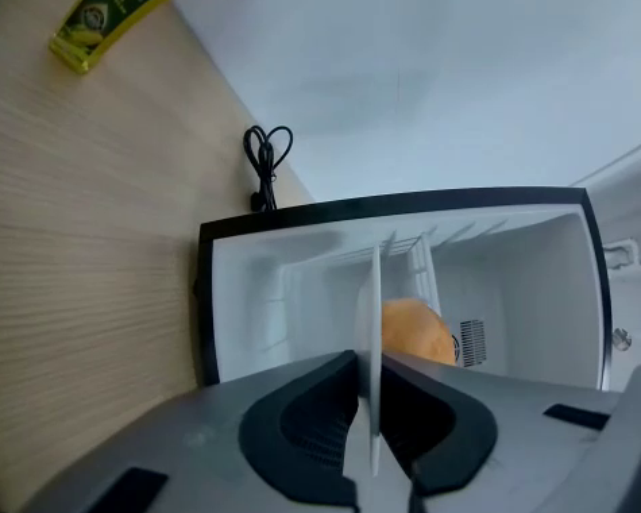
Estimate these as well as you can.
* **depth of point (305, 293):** 36.4 centimeters
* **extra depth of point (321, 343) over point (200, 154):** 11.2 centimeters
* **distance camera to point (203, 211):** 24.1 centimeters
